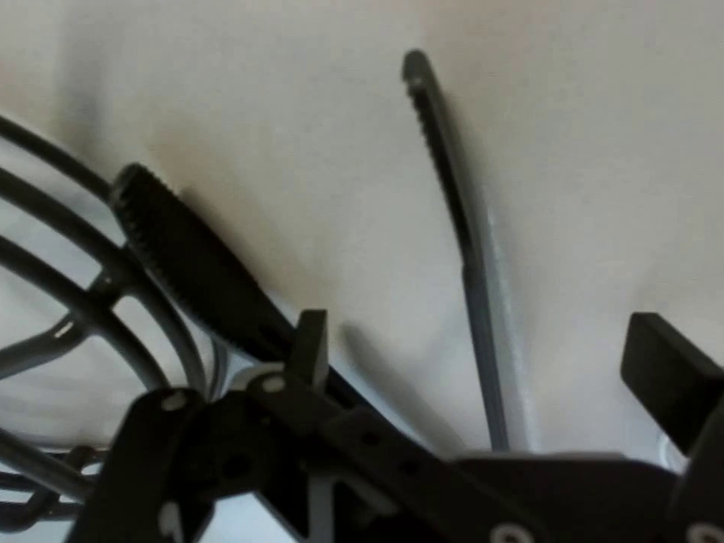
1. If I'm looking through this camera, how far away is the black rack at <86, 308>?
13.2 centimeters
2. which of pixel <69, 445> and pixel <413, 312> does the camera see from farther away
Pixel <69, 445>
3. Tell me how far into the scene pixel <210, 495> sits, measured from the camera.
11.4 centimeters
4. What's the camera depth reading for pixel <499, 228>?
14.6 centimeters
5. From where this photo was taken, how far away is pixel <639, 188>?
13.5 centimeters
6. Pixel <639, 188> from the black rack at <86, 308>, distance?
13.7 centimeters
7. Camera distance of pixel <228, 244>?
15.7 centimeters
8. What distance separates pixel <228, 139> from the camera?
13.5 centimeters
